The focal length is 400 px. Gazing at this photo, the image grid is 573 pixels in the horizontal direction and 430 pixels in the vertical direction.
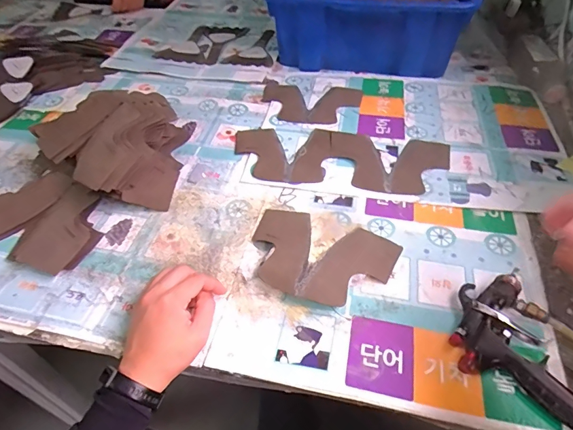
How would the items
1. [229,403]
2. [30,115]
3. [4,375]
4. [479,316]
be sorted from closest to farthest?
[479,316] < [4,375] < [30,115] < [229,403]

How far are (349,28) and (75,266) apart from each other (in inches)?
26.97

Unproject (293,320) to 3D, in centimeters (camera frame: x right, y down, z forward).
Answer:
(0.9, 12.4, 46.8)

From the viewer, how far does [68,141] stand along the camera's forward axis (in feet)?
2.094

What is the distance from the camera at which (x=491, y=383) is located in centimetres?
41.7

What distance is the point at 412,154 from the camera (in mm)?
677

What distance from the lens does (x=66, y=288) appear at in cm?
51.3

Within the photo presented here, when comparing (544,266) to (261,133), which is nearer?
(544,266)

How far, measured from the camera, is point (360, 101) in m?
0.806

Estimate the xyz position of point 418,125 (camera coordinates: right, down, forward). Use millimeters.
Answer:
(245, -166, 736)

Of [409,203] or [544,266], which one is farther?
[409,203]

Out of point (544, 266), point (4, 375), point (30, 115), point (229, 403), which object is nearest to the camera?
point (544, 266)

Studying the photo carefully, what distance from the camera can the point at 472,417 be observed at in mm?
395

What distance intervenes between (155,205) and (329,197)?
0.268m

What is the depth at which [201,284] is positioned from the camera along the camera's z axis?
439 mm

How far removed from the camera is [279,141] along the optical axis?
70.8cm

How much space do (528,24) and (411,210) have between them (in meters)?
0.755

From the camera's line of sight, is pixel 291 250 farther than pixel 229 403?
No

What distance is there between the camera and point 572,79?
0.792 m

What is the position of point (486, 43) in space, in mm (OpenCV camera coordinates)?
(504, -431, 998)

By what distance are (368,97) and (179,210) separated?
0.462m

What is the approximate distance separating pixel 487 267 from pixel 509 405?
0.571ft

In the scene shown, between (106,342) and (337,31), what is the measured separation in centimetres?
72.4
